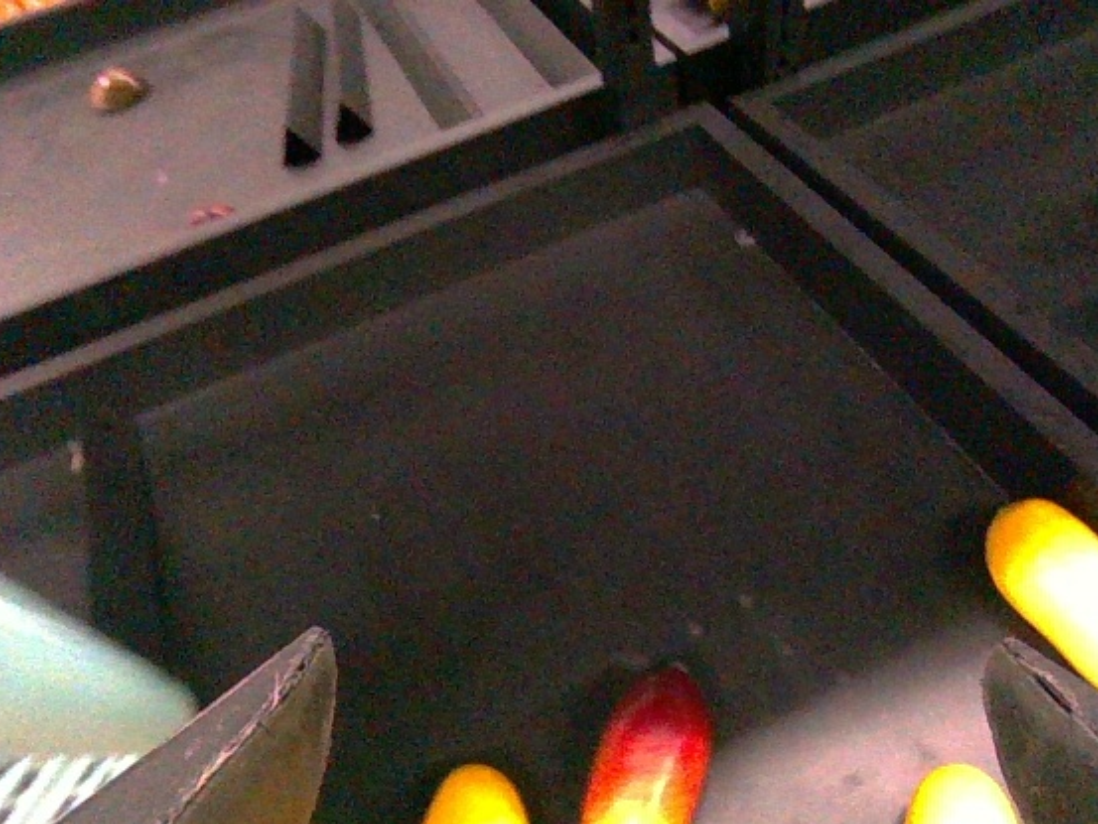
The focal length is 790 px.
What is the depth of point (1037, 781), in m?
0.090
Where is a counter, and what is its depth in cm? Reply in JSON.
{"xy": [475, 437], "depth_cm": 64.0}
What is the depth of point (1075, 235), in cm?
65.4
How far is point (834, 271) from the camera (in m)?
0.629
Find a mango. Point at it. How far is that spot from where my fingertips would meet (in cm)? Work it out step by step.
Where the fingertips would meet: at (656, 663), depth ≈ 10.0 cm
Mango: at (650, 773), depth ≈ 40.7 cm
Ahead = object depth - fingertip depth = 40.7 - 10.0 = 30.7 cm
Right of the fingertips ≈ 2.1 cm
Down from the fingertips ≈ 12.6 cm
Distance = √(ahead² + right² + down²) = √(30.7² + 2.1² + 12.6²) = 33.3 cm
